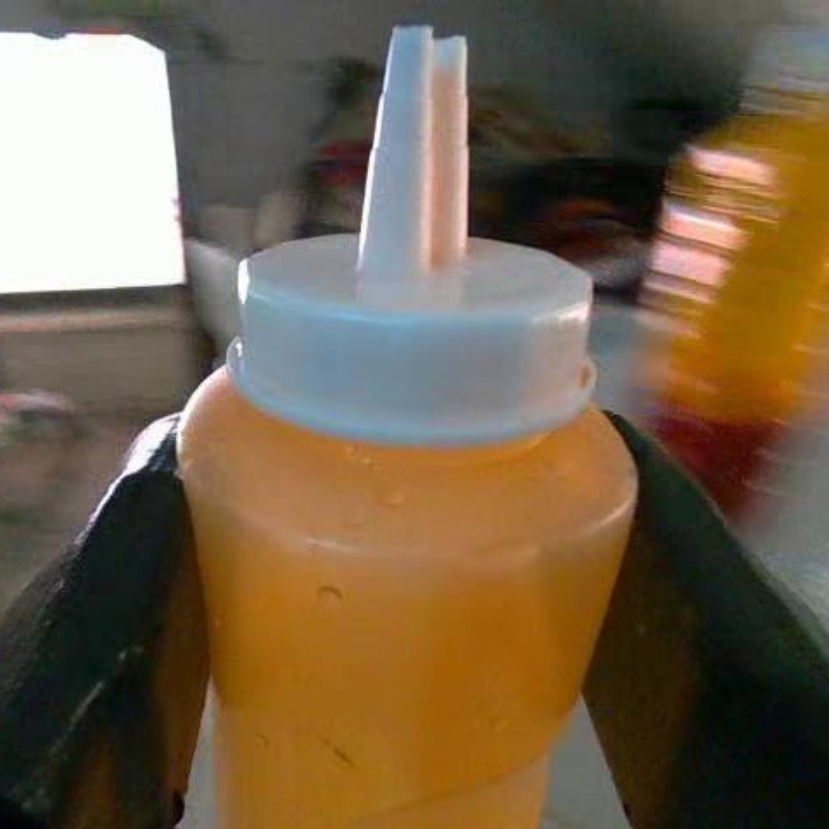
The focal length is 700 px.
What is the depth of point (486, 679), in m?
0.067
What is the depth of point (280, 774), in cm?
7.8
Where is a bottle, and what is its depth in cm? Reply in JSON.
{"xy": [411, 487], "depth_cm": 6.2}
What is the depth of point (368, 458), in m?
0.063
